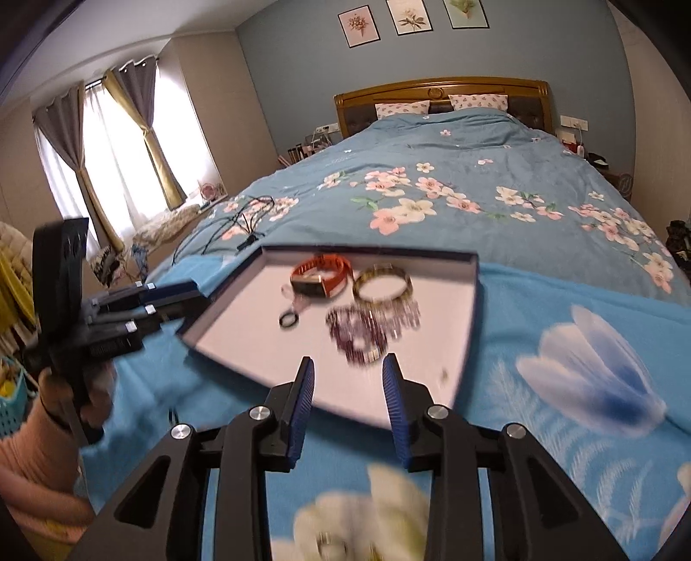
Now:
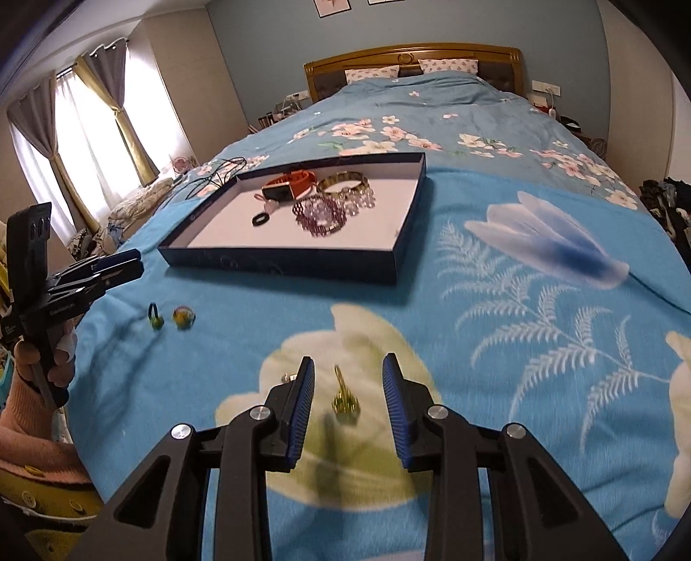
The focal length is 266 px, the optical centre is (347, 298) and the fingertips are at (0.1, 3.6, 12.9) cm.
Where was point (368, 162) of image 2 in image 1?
[411, 256]
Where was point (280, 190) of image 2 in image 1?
[310, 285]
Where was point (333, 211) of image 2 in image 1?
[372, 329]
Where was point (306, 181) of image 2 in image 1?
[341, 275]
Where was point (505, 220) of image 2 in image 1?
[558, 355]
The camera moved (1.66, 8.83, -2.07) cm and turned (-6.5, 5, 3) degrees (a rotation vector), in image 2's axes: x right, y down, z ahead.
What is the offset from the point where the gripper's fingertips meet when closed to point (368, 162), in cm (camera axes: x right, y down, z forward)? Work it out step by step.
Match in image 1: (411, 256)
Lens distortion: too large to triangulate
Depth ≈ 29.5 cm
Right of the camera ≈ 2.6 cm
Down from the camera ≈ -16.8 cm
Offset = (right, down, depth) − fingertips = (2.6, -16.8, 29.5) − (0.1, 3.6, 12.9) = (2.5, -20.4, 16.6) cm
Between the fingers? no
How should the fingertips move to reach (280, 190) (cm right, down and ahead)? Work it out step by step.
Match in image 1: (310, 285)
Lens distortion: too large to triangulate
Depth ≈ 29.8 cm
Right of the camera ≈ -8.2 cm
Down from the camera ≈ -13.2 cm
Offset = (right, down, depth) − fingertips = (-8.2, -13.2, 29.8) − (0.1, 3.6, 12.9) = (-8.3, -16.8, 16.9) cm
Between the fingers? no
